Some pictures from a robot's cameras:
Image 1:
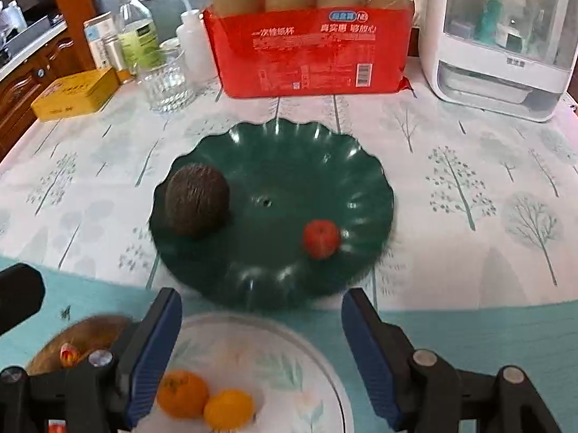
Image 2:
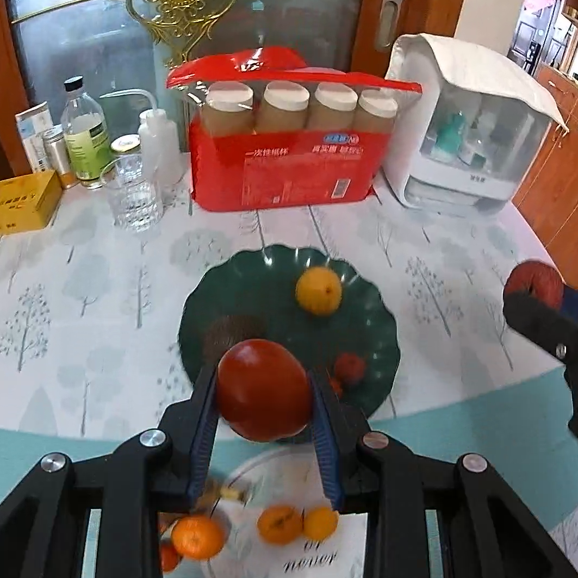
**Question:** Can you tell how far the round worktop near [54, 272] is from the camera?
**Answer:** 41.0 cm

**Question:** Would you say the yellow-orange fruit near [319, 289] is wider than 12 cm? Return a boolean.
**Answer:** False

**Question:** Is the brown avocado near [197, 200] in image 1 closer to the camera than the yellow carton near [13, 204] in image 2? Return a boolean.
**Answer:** True

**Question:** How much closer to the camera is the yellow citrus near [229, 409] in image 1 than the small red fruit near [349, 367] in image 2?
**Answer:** 13.5 cm

